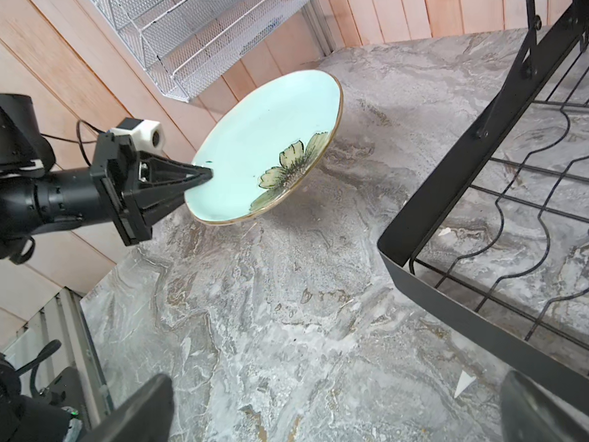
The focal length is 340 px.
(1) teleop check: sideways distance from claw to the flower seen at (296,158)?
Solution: Looks like 3.7 centimeters left.
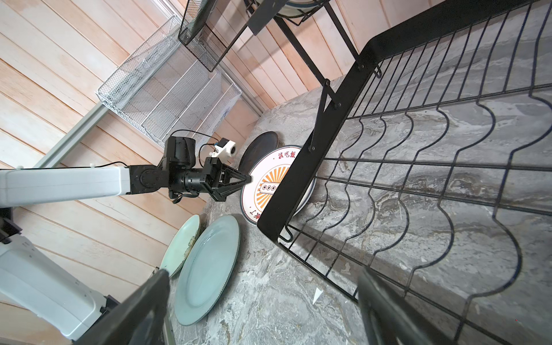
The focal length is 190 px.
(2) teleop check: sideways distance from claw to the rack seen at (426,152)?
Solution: Looks like 21.1 centimeters right.
